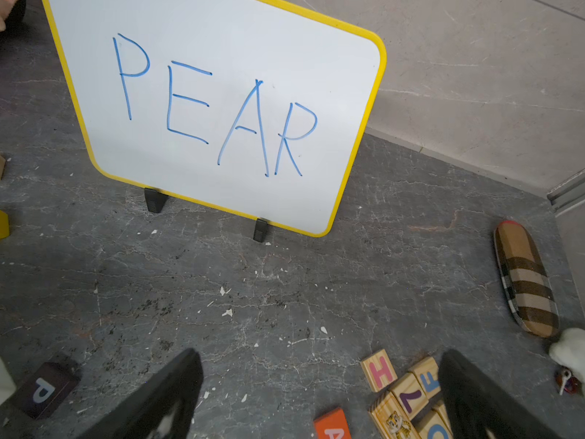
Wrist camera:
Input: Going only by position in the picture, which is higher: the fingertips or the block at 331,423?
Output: the fingertips
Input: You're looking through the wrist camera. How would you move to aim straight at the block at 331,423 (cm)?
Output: right 0.5 and down 18.7
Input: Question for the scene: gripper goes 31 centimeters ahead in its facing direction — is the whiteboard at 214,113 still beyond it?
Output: no
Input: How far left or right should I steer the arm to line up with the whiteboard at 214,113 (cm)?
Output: left 11.5
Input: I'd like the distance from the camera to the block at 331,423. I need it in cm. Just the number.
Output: 24.1
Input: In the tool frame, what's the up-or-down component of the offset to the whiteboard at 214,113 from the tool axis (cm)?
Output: up 6.6
